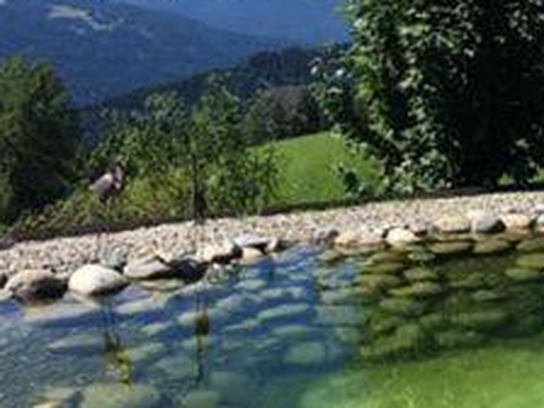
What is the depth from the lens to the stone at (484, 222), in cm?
978.9
